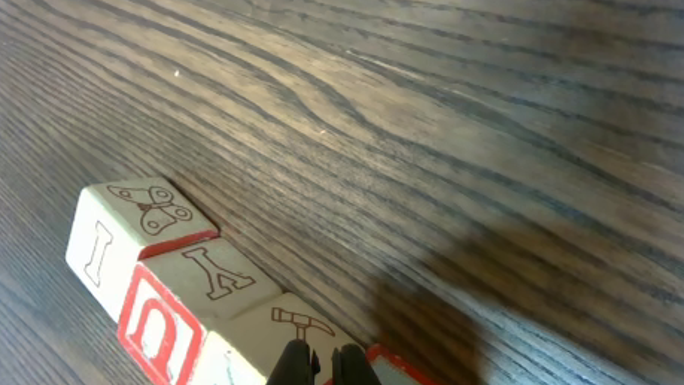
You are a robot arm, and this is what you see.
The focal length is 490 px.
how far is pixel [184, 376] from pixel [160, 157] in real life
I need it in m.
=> Roughly 0.076 meters
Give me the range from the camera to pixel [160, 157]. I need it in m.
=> Roughly 0.165 meters
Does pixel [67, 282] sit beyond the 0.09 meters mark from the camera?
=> Yes
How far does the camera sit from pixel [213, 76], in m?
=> Roughly 0.145 meters
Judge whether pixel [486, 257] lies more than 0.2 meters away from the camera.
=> No
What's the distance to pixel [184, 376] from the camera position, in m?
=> Roughly 0.123 meters
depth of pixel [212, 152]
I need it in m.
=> Roughly 0.150 meters
